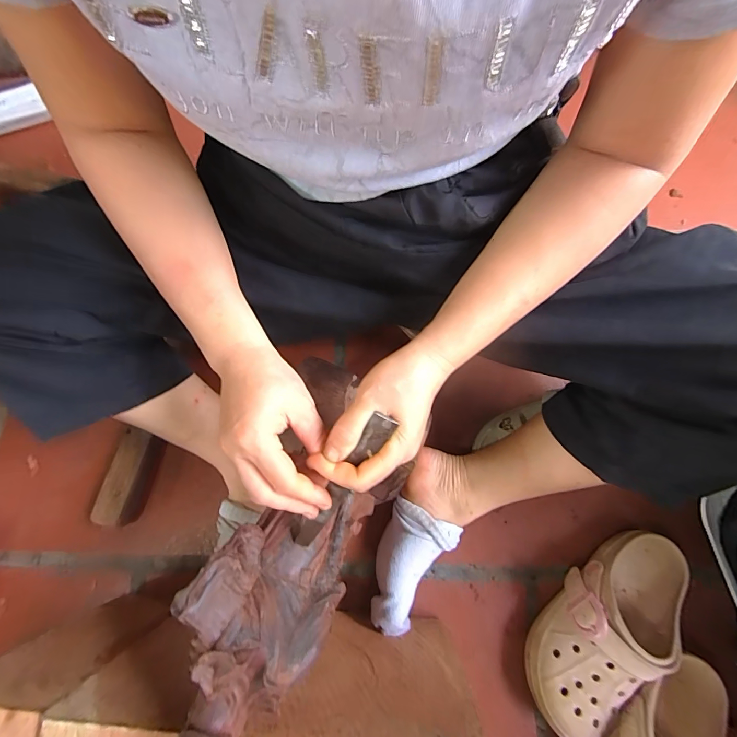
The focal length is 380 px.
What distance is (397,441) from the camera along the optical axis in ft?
0.907

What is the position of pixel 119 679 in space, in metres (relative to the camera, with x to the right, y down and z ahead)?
(-0.209, 0.262, 0.314)

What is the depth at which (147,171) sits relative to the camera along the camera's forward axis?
0.974 ft

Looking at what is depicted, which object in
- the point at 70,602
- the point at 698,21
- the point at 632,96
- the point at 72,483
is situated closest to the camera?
the point at 698,21

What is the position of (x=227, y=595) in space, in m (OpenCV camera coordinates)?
(-0.103, 0.167, 0.275)

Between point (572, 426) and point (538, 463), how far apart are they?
5.6 cm

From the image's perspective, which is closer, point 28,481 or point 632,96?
point 632,96

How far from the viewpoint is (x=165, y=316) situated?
1.239 feet

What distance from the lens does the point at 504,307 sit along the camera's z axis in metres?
0.288

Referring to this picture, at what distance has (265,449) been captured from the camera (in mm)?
270

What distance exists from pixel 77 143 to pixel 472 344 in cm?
33.7

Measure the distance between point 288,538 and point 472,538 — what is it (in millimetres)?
290

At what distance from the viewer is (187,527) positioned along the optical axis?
0.522 metres

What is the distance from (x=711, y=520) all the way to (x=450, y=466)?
0.336 m

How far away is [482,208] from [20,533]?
0.713 m

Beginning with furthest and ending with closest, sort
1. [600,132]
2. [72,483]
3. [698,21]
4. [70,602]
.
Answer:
[72,483]
[70,602]
[600,132]
[698,21]

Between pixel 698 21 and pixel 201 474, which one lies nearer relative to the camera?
pixel 698 21

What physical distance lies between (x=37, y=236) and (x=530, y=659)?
677 millimetres

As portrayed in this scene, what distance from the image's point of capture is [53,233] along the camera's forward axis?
1.133ft

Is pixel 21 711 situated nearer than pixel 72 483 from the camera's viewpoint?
Yes

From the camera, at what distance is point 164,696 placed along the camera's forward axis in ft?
0.969

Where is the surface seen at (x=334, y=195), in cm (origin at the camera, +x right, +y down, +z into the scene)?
(-2.7, -13.5, 29.7)

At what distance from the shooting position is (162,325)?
14.94 inches
